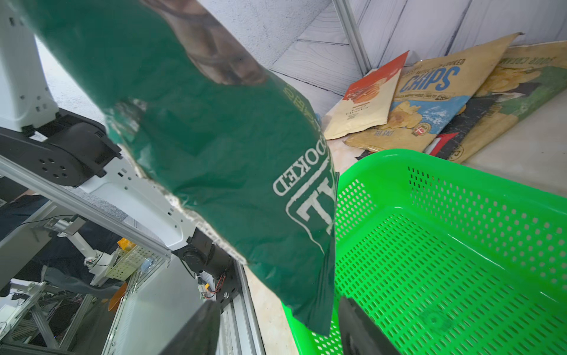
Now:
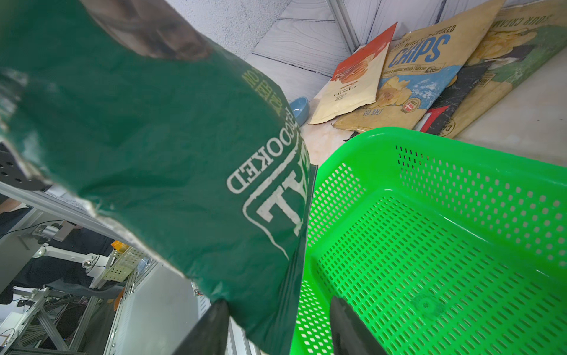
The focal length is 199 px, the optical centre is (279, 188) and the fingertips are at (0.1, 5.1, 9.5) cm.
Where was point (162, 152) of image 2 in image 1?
[227, 160]
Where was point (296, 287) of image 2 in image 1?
[330, 278]
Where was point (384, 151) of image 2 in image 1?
[397, 171]
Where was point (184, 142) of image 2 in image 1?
[242, 152]
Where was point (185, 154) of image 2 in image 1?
[243, 162]
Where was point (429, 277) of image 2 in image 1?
[437, 293]
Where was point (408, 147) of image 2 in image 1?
[420, 169]
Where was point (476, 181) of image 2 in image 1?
[484, 205]
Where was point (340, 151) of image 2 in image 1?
[355, 167]
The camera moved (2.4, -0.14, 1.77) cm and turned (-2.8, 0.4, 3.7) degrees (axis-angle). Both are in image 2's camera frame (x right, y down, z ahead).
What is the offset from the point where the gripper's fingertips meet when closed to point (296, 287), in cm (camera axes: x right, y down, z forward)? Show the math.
Match in image 1: (330, 278)
Lens distortion: small
Without the rotation = (330, 278) rotated by (2.8, -0.4, -3.7) degrees = (333, 263)
Parallax in x = 333 − 296 = 37 px
Pixels from centre = 333 − 279 = 54 px
Depth = (focal length × move right − pixels from centre × move ahead) ÷ parallax = (199 × 2.4 − 54 × 1.77) ÷ 37 = (477.6 − 95.58) ÷ 37 = 382.02 ÷ 37 = 10.3 cm
Right of the camera ≈ 0.9 cm
Down from the camera ≈ 4.7 cm
From the fingertips = (right, down, depth) − fingertips = (0.9, 4.7, 10.3) − (0.1, 5.1, 9.5) = (0.8, -0.4, 0.8) cm
Between the fingers? maybe
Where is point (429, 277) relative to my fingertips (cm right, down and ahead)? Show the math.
Match in image 1: (437, 293)
Lens distortion: small
Without the rotation = (437, 293) rotated by (2.8, -0.4, -3.7) degrees = (437, 270)
Parallax in x = 437 − 429 = 8 px, too small to triangulate
Depth ≈ 23.4 cm
Right of the camera ≈ 17.7 cm
Down from the camera ≈ 9.7 cm
From the fingertips = (right, down, depth) − fingertips = (17.7, 9.7, 23.4) − (0.1, 5.1, 9.5) = (17.6, 4.6, 13.9) cm
Between the fingers? no
